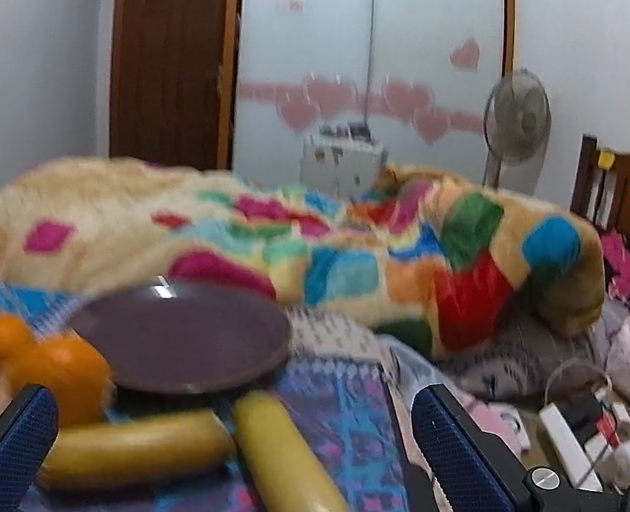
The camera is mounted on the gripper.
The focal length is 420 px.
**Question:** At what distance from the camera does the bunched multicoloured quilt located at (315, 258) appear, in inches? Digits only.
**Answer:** 26.6

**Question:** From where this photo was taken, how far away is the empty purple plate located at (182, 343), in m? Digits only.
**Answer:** 0.334

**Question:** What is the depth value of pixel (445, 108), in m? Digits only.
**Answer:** 2.093

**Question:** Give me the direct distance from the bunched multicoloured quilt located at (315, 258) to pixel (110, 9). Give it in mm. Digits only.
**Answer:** 2731

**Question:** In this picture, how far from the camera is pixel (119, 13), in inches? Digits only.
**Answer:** 91.6

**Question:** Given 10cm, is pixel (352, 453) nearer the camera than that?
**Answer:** No

